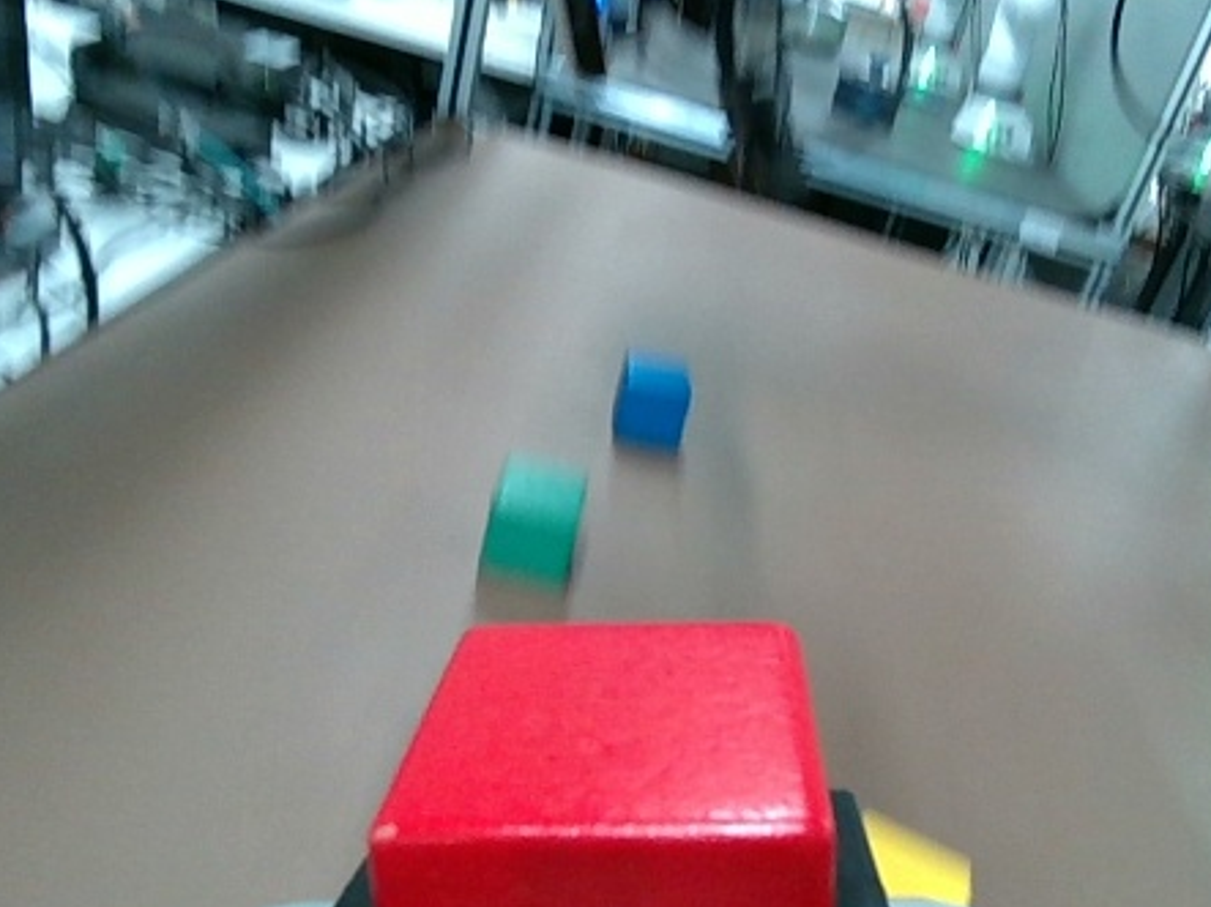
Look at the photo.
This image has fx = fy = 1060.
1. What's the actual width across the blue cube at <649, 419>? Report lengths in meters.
Width-wise, the blue cube at <649, 419> comes in at 0.049 m.
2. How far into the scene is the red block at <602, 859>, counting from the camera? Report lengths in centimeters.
The estimated depth of the red block at <602, 859> from the camera is 10.9 cm.
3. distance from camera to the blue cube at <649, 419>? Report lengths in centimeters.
The camera sees the blue cube at <649, 419> at a depth of 76.2 cm.
